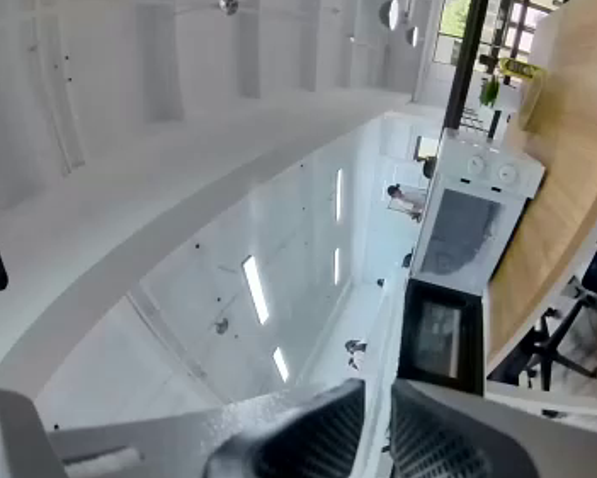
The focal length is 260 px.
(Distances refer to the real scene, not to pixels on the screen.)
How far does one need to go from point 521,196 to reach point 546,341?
41.14 inches

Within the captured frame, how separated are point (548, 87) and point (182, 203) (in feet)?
5.14

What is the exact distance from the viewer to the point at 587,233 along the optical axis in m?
0.24

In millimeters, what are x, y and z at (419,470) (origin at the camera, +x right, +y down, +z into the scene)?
(38, 86, 66)

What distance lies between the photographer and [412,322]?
0.60m

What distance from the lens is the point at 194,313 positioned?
348.5 centimetres

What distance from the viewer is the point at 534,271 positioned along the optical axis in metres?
0.36

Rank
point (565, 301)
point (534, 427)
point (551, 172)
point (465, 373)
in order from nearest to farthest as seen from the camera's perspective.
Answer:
point (534, 427) < point (551, 172) < point (465, 373) < point (565, 301)

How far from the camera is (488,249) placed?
1.801ft

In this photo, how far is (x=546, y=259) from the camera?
1.070ft

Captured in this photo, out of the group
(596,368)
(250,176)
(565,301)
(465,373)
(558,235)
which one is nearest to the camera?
(558,235)

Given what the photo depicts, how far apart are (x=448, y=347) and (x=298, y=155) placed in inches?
81.52

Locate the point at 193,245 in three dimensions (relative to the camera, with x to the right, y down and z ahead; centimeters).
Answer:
(-134.8, 7.8, 335.3)

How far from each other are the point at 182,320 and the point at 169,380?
2.581ft

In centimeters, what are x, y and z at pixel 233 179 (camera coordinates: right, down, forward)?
(-41.3, -37.1, 166.0)

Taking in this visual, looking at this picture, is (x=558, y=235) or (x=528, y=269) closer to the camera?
(x=558, y=235)

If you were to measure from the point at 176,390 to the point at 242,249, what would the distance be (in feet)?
7.28

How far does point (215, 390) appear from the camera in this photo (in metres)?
3.93

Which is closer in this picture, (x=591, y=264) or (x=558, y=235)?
(x=558, y=235)

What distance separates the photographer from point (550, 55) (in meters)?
0.41

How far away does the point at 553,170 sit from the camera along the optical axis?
35.5cm

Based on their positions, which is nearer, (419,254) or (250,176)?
(419,254)

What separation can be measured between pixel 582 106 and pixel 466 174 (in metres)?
0.28
